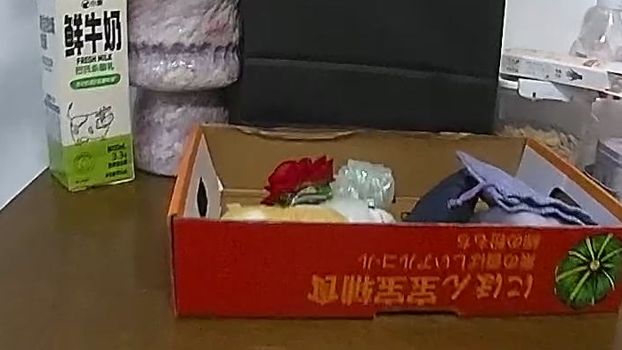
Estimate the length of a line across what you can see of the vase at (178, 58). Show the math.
Real size ≈ 10.7 cm
Opposite edges: (129, 58), (238, 58)
Size in the image = 238 - 129 = 109 px
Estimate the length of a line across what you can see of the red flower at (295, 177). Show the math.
Real size ≈ 5.1 cm
Opposite edges: (267, 190), (332, 163)
Size in the image = √((332 - 267)² + (190 - 163)²) = 70 px
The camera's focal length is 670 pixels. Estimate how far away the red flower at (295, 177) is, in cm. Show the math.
Depth = focal length · real size / size in the image = 670 · 5.1 / 70 = 48.8 cm
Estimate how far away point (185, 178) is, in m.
0.46
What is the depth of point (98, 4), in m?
0.58
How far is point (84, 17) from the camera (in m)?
0.57
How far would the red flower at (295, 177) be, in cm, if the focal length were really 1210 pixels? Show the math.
Depth = focal length · real size / size in the image = 1210 · 5.1 / 70 = 88.2 cm
